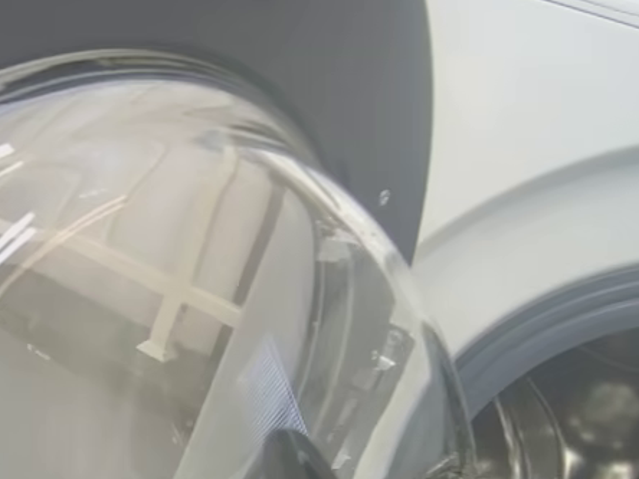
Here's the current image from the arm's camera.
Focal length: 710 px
> What distance separates the surface at (537, 61) from the camera (centimetres)? Number only.
38.2
> Tell me how far into the scene the surface at (570, 163) sits, measured from the camera. Give it in centimetres. Number only.
38.3
> Can you estimate how far the surface at (549, 29) is from the surface at (488, 271) (centimetres)? Number only.
11.9
> Say the depth of the surface at (488, 271). Give it in centimetres. Number only.
40.9
